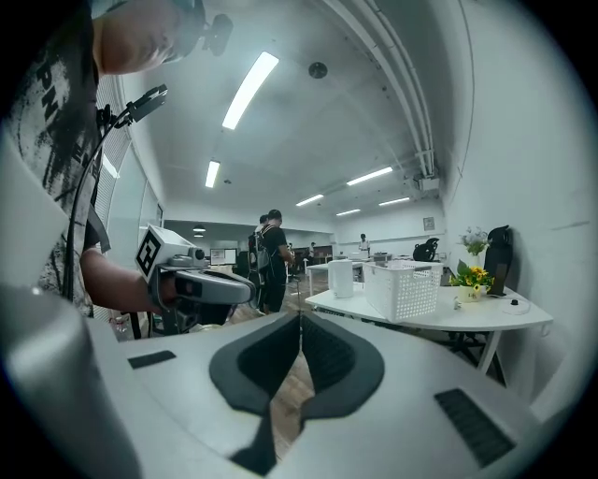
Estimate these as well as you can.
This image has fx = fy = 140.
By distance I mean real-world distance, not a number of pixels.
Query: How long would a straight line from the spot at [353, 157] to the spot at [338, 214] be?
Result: 3.04 meters
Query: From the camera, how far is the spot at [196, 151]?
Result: 2.78 meters
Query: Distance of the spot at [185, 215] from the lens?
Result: 3.81 meters
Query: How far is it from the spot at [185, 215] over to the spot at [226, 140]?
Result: 2.76 meters
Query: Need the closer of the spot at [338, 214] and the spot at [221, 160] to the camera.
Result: the spot at [221, 160]
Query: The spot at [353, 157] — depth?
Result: 3.57 meters
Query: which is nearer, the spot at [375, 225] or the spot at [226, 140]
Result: the spot at [226, 140]
